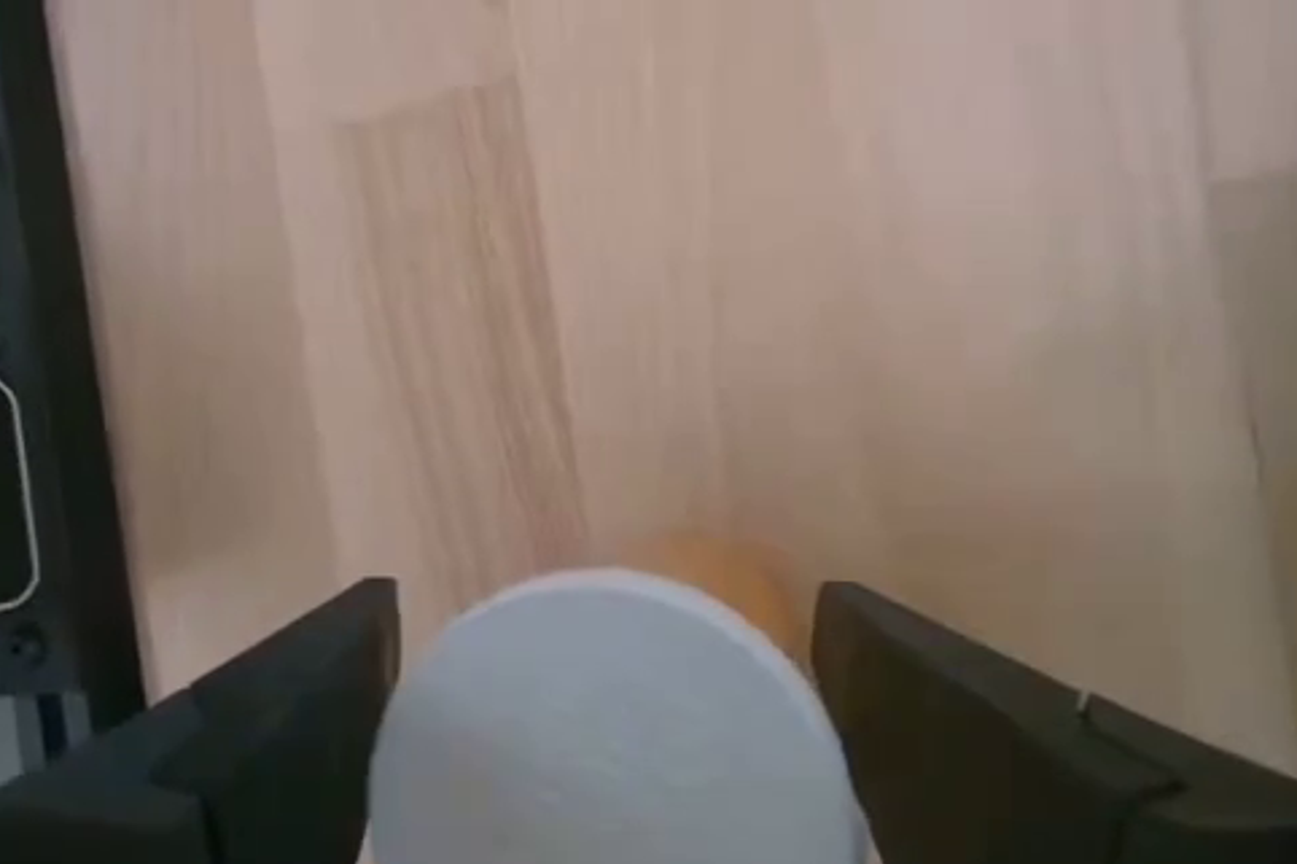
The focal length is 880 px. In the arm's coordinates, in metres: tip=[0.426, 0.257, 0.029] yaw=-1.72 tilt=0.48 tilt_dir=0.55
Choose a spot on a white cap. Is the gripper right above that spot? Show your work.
White cap: at (612, 754)
Going straight down, the gripper lands at: (621, 634)
Error right in the picture ≈ 0.008 m
Error up in the picture ≈ -0.004 m
Picture right, in the arm's axes = (cos(yaw), sin(yaw)) = (cos(-1.72), sin(-1.72)) = (-0.149, -0.989)
Picture up, in the arm's axes = (-sin(yaw), cos(yaw)) = (0.989, -0.149)
Move = error right · picture right + error up · picture up = 0.008 · (-0.149, -0.989) + (-0.004) · (0.989, -0.149) = (-0.005, -0.007) m
New position = tip + move = (0.426, 0.257) + (-0.005, -0.007) = (0.421, 0.250) m
Distance to move = √((-0.005)² + (-0.007)²) = 0.009 m
Lined up (within 0.02 m)? 0.009 < 0.02, so yes
